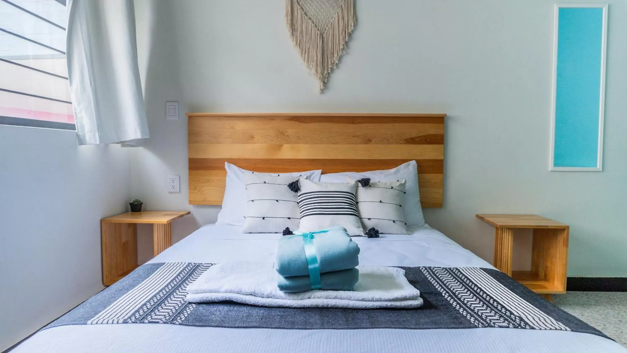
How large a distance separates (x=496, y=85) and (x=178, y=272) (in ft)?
7.34

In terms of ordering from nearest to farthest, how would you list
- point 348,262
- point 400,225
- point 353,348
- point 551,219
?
point 353,348, point 348,262, point 400,225, point 551,219

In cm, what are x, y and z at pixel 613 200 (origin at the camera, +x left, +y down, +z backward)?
(-198, 16, -248)

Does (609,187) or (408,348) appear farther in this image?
(609,187)

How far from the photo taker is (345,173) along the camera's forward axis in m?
2.39

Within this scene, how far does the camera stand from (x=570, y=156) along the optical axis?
97.3 inches

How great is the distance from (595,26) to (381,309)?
99.8 inches

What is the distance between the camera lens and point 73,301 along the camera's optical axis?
6.61 ft

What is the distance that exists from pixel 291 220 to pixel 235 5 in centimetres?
149

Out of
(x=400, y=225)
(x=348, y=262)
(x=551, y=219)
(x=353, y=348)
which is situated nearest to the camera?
(x=353, y=348)

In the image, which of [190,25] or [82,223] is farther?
[190,25]

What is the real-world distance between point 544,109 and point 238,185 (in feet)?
6.70

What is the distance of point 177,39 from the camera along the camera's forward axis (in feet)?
8.24

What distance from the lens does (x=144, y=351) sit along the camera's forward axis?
2.65ft

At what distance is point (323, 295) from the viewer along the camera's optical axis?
1.04 m

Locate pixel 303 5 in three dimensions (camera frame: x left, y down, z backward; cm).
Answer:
(6, -113, -247)

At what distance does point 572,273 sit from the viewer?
8.27ft

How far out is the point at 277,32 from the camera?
8.16ft

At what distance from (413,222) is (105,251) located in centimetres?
185

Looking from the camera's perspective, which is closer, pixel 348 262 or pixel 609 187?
pixel 348 262

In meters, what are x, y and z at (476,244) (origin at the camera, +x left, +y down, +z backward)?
(-1.10, 0.46, -2.54)

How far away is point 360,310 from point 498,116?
1.99 meters

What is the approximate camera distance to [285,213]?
2.08m
